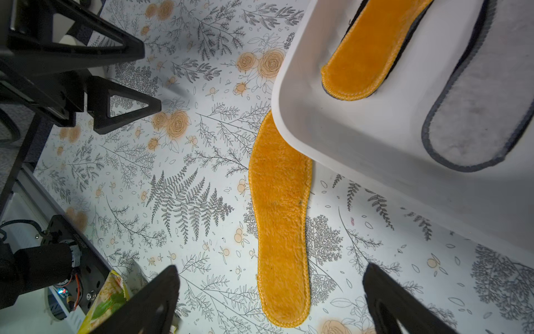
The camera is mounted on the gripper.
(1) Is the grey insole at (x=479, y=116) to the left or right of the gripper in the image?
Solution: Right
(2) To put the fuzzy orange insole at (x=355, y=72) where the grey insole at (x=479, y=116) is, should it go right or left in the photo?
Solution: Right
